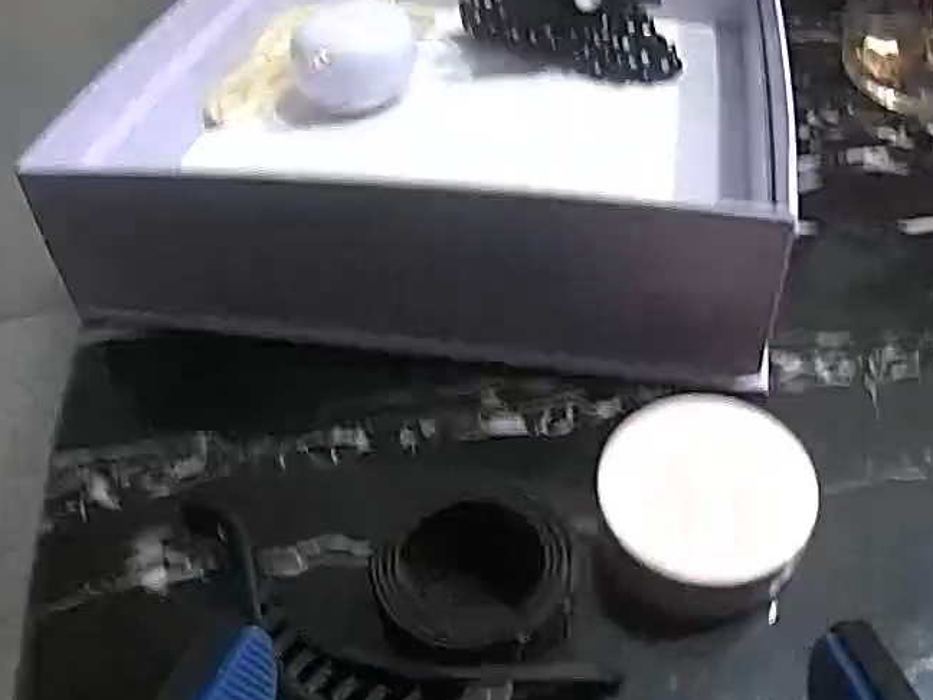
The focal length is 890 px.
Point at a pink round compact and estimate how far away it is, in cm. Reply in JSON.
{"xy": [709, 503], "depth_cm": 19.3}
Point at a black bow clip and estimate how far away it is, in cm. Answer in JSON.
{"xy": [573, 3], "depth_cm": 33.1}
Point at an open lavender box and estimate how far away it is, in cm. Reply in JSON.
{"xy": [429, 248], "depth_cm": 22.6}
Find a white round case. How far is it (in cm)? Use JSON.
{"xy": [356, 56], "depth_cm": 31.5}
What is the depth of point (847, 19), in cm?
34.4
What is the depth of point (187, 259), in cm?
24.3
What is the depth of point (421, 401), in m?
0.243
